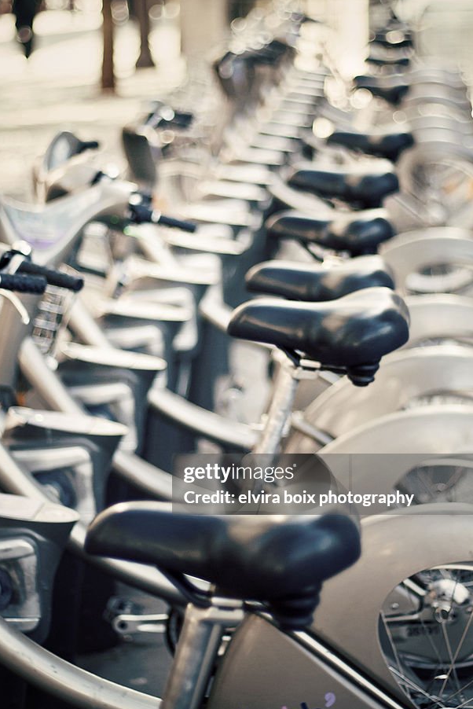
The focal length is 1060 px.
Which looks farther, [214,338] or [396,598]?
[214,338]

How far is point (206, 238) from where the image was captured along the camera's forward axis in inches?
169

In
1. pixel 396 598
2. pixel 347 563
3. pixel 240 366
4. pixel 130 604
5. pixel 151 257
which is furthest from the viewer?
pixel 240 366

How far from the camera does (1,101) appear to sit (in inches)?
543

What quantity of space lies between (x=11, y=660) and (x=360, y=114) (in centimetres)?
614

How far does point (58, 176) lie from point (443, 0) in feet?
29.2

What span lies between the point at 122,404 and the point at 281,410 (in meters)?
0.91

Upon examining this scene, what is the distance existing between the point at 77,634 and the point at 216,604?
163cm

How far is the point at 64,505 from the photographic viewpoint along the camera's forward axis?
256 cm

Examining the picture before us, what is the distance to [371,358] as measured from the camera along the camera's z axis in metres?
2.08

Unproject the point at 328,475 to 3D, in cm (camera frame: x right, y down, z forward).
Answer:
(20, 26, 229)

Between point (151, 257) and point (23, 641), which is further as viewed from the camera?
point (151, 257)

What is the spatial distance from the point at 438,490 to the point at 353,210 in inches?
62.0

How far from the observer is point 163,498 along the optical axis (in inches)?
115

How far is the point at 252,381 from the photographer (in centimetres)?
496

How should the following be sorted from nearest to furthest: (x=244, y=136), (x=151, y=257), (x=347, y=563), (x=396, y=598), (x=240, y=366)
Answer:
(x=347, y=563)
(x=396, y=598)
(x=151, y=257)
(x=240, y=366)
(x=244, y=136)

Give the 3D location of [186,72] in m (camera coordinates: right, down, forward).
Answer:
(-0.41, -2.33, 8.77)

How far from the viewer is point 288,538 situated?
50.0 inches

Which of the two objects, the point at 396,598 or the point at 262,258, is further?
the point at 262,258

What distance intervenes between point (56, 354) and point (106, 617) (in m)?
0.78

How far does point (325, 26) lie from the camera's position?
31.9 feet

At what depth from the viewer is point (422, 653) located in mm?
2223

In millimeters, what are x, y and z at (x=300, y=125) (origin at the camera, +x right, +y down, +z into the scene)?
(390, -1395, 6466)
